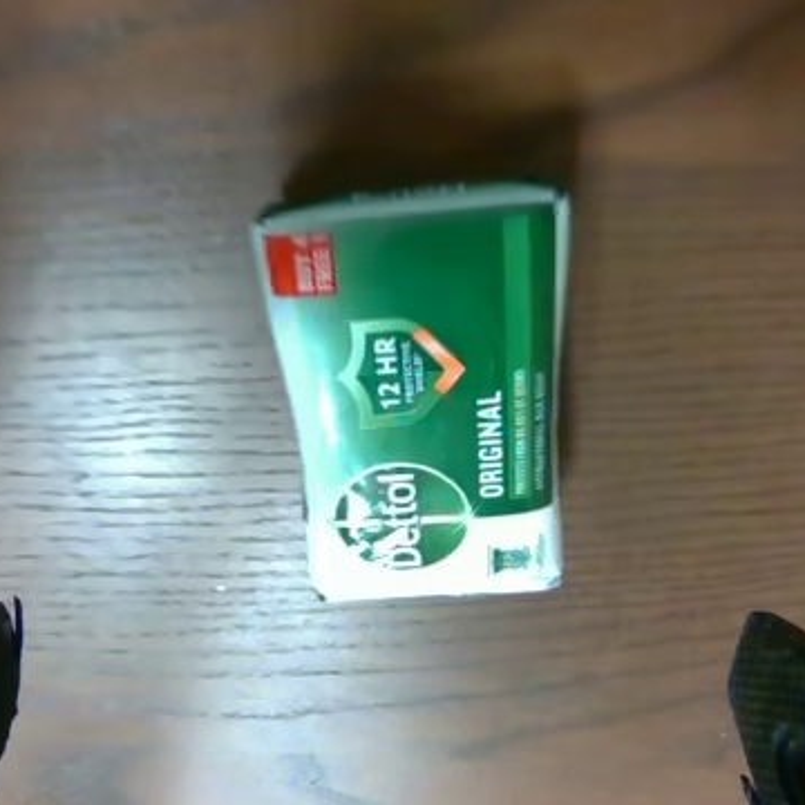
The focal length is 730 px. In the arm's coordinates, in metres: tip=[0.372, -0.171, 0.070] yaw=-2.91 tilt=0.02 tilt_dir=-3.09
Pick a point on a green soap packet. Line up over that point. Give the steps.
Green soap packet: pixel (414, 278)
Where the gripper would land: (367, 465)
Gap right in the picture ~ 0.009 m
Gap up in the picture ~ 0.038 m
Picture right, in the arm's axes = (cos(yaw), sin(yaw)) = (cos(-2.91), sin(-2.91)) = (-0.973, -0.230)
Picture up, in the arm's axes = (-sin(yaw), cos(yaw)) = (0.230, -0.973)
Move = gap right * picture right + gap up * picture up = 0.009 * (-0.973, -0.230) + 0.038 * (0.230, -0.973) = (0.000, -0.039) m
Goal = tip + move = (0.372, -0.171) + (0.000, -0.039) = (0.372, -0.210) m
Distance to move = sqrt(0.000**2 + (-0.039)**2) = 0.039 m
Already lined up (within 0.02 m)? 0.039 >= 0.02, so no
